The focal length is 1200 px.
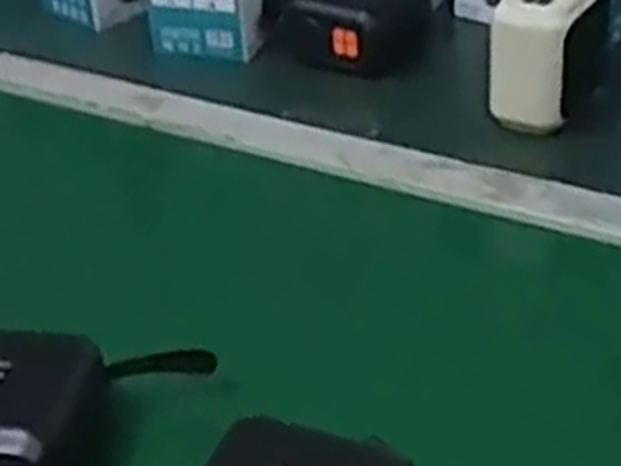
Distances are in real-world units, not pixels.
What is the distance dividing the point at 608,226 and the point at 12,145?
50.4cm

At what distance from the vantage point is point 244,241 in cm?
101.2

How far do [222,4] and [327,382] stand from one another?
33.4 centimetres

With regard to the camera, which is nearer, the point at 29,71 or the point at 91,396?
the point at 91,396

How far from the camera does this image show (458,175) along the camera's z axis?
2.596ft

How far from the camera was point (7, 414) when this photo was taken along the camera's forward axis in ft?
1.806

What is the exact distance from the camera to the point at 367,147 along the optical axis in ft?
2.728

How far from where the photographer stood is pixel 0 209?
101.7cm

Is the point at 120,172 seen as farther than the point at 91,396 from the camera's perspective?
Yes

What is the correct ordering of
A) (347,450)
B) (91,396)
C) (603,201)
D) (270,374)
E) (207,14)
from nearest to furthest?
1. (347,450)
2. (91,396)
3. (603,201)
4. (207,14)
5. (270,374)

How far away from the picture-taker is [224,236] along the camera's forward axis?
1.013 meters

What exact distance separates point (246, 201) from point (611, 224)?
0.349 metres

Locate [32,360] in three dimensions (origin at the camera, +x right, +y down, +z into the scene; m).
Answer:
(-0.134, 0.062, 0.574)

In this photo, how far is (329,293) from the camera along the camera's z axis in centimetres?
101.7

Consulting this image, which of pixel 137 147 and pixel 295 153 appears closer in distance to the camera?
pixel 295 153

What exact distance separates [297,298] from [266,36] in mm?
223

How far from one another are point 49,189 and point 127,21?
6.39 inches

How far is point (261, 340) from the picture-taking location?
103.8 centimetres

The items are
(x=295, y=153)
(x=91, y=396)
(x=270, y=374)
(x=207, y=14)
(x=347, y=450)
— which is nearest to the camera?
(x=347, y=450)

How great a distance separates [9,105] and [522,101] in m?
0.425

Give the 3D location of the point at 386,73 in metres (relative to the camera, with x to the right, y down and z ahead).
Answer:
(0.057, -0.120, 0.909)

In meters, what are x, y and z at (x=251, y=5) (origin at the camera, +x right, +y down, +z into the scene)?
(-0.047, -0.180, 0.948)

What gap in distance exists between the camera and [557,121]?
809 mm
